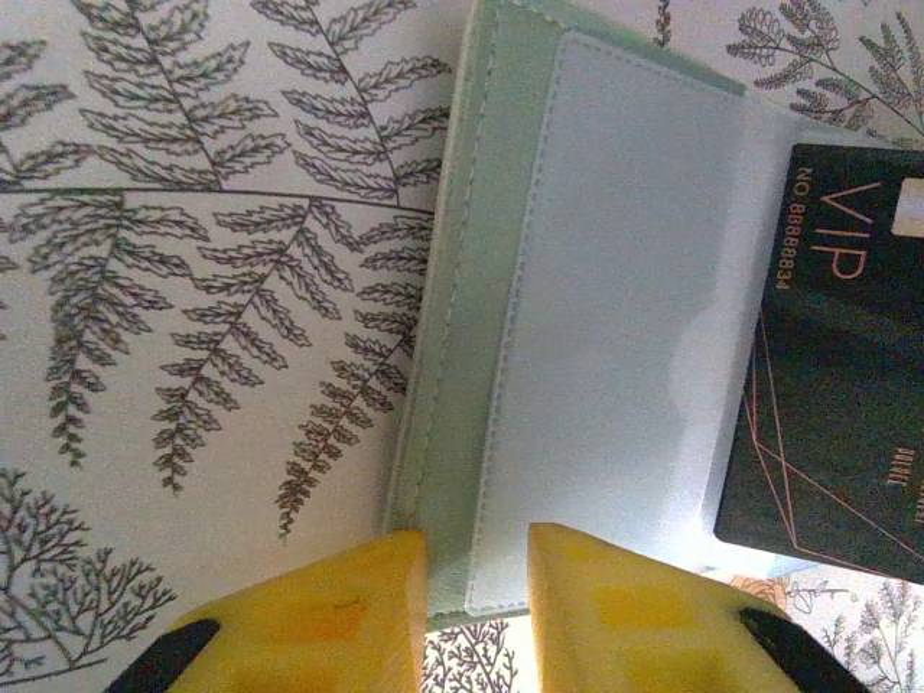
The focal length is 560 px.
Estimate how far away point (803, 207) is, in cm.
11.4
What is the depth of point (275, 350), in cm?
8.2
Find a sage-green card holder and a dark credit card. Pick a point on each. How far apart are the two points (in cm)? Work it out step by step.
Sage-green card holder: at (607, 288), depth ≈ 10.2 cm
Dark credit card: at (830, 360), depth ≈ 11.3 cm
Offset in the image plane ≈ 5.0 cm
Depth offset = 11.3 - 10.2 = 1.1 cm
Total distance = √(offset in the image plane² + depth offset²) = √(5.0² + 1.1²) = 5.1 cm
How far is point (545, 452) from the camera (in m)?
0.103
